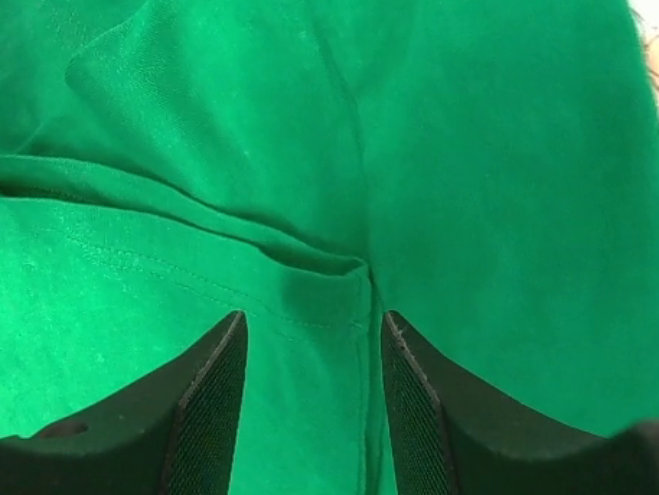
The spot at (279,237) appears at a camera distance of 7 in.
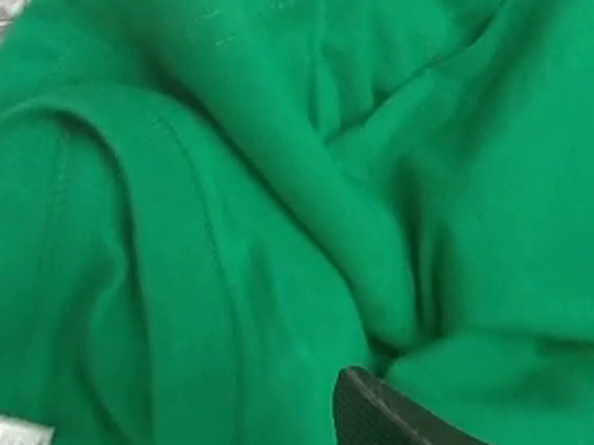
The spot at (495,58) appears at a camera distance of 10 in.
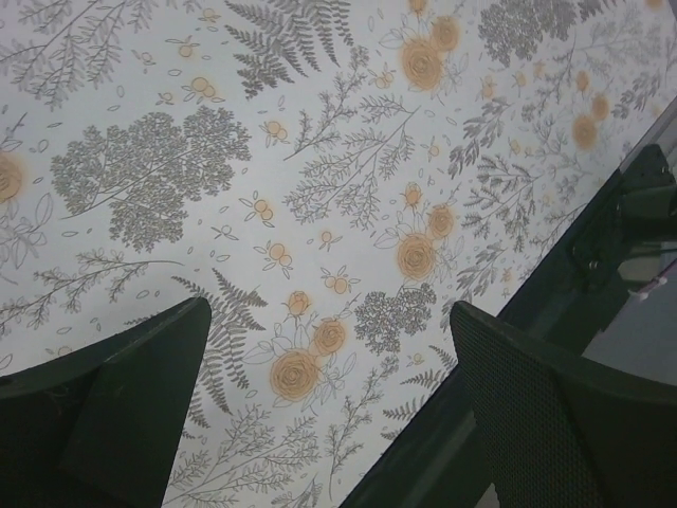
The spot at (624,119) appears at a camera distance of 19 in.
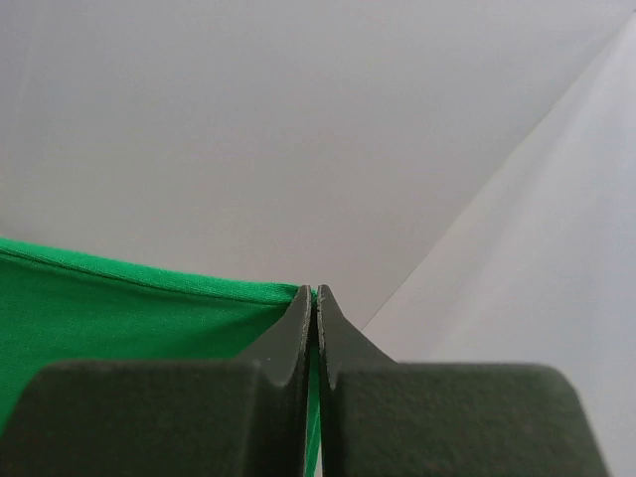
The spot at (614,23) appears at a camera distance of 24 in.
